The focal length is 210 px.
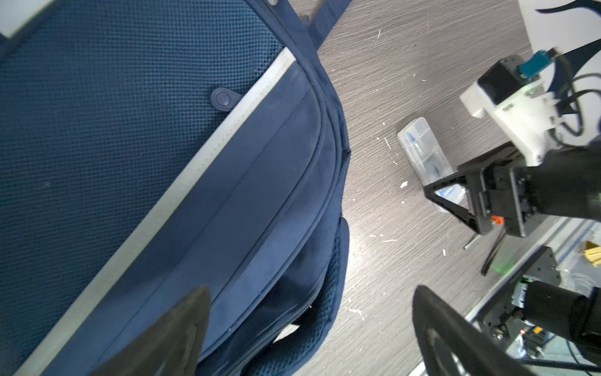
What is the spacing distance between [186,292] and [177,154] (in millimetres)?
78

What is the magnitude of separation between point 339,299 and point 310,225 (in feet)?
0.228

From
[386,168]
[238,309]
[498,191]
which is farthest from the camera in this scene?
[386,168]

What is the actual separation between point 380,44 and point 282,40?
204mm

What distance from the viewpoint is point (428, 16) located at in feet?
1.034

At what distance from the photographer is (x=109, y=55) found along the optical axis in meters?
0.114

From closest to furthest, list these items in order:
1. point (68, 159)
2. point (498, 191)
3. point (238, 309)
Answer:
point (68, 159) → point (238, 309) → point (498, 191)

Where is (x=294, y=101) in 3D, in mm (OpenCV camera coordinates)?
(-8, -51, 145)

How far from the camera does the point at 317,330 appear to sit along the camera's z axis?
0.549 ft

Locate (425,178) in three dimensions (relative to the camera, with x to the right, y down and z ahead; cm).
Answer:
(16.9, -0.3, 29.8)

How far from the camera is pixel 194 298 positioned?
85mm

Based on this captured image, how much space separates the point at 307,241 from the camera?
0.168m

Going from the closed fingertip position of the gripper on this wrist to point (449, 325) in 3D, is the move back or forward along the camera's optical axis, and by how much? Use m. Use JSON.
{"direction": "back", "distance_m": 0.024}

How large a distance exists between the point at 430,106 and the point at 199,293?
0.349 m

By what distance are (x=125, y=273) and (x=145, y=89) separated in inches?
3.83

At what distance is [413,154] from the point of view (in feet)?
0.962

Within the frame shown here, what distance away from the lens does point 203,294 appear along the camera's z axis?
0.092 metres

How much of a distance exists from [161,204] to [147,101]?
55 mm

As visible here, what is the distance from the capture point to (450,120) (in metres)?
0.321

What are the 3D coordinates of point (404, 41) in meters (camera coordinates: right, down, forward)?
(0.139, -0.185, 0.298)

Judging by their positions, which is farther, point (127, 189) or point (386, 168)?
point (386, 168)

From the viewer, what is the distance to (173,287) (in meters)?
0.125

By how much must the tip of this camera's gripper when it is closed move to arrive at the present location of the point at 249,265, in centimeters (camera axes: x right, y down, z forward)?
(-3.7, 0.2, 4.5)

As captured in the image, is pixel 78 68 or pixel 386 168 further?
pixel 386 168

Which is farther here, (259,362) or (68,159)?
(259,362)

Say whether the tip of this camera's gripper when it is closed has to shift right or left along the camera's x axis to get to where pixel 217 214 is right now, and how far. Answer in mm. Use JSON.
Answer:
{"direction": "left", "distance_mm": 54}

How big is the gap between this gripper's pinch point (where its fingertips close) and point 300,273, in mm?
77
